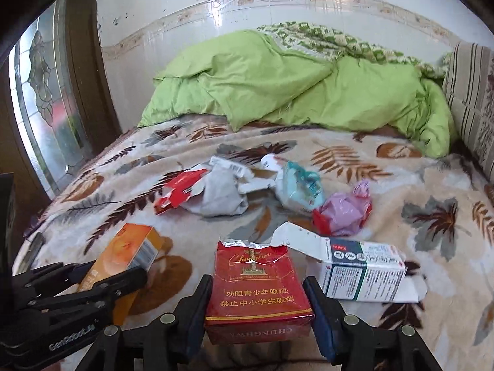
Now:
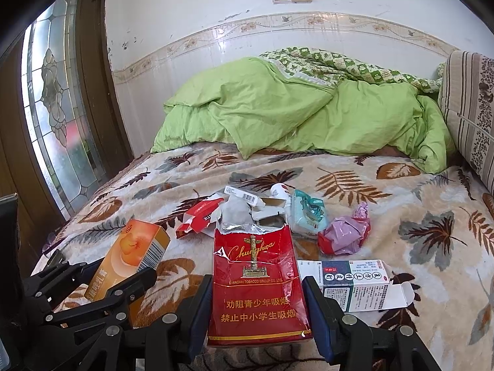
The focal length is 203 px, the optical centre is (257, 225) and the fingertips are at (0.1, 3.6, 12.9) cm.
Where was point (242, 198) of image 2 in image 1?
[228, 169]
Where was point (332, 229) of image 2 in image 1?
[330, 206]
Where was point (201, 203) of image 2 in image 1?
[182, 175]
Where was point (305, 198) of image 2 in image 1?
[300, 171]
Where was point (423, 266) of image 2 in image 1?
[428, 255]
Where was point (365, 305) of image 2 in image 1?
[375, 294]
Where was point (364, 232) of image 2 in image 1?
[365, 212]
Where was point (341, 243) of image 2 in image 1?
[339, 223]
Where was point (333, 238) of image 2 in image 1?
[331, 217]
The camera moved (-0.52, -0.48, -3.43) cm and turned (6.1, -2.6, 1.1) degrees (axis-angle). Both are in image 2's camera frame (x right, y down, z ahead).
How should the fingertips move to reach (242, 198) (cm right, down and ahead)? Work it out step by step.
In image 1: (228, 169)
Lens distortion: small
With the camera's turn undone = (228, 169) rotated by (-6.1, 2.6, -1.1) degrees = (237, 192)
Shift in y = 192 - 198 = -6 px, too small to triangulate
Depth ≈ 29.1 cm
Right of the camera = (x - centre x) · depth / focal length = (242 - 257) · 29.1 / 203 = -2.2 cm
Down from the camera = (y - centre y) · depth / focal length = (198 - 225) · 29.1 / 203 = -3.9 cm
Offset = (right, down, depth) - fingertips = (-2.2, -3.9, 29.1) - (0.1, 3.6, 12.9) = (-2.3, -7.5, 16.2) cm
Would closing now pinch that exact spot? no
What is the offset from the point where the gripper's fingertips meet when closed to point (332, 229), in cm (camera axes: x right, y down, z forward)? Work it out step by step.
In image 1: (330, 206)
Lens distortion: small
With the camera's turn undone = (330, 206) rotated by (-6.1, 2.6, -1.1) degrees = (340, 226)
Shift in x = 340 - 332 = 8 px, too small to triangulate
Depth ≈ 23.3 cm
Right of the camera ≈ 9.0 cm
Down from the camera ≈ 0.4 cm
Offset = (right, down, depth) - fingertips = (9.0, 0.4, 23.3) - (0.1, 3.6, 12.9) = (8.9, -3.2, 10.4) cm
Would closing now pinch that exact spot? no
